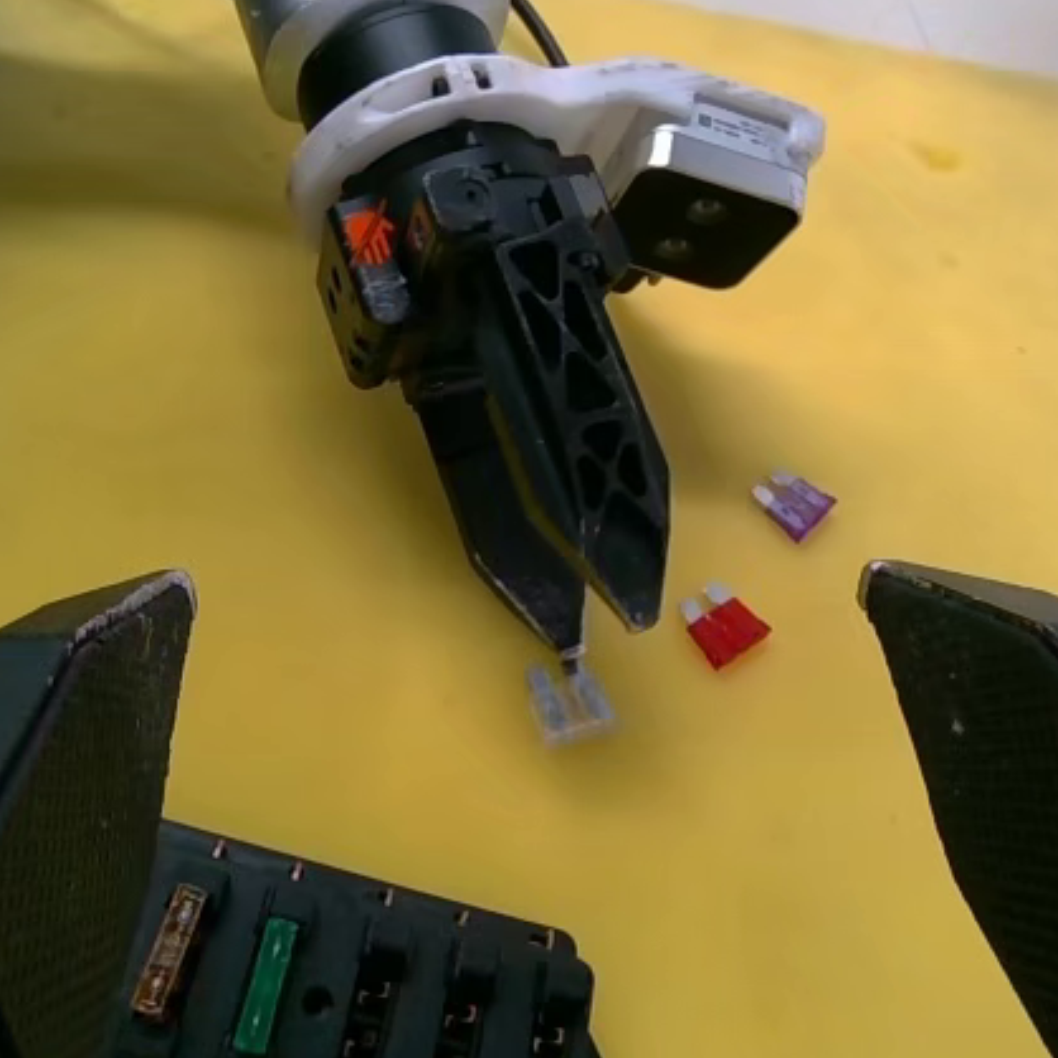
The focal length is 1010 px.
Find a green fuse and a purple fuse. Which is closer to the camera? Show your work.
Green fuse: pixel (254, 1028), depth ≈ 15.1 cm
Purple fuse: pixel (788, 497), depth ≈ 27.3 cm
Depths: 15.1 < 27.3
Answer: green fuse
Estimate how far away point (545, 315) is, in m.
0.189
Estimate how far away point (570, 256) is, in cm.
19.4
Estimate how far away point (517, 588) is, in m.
0.229
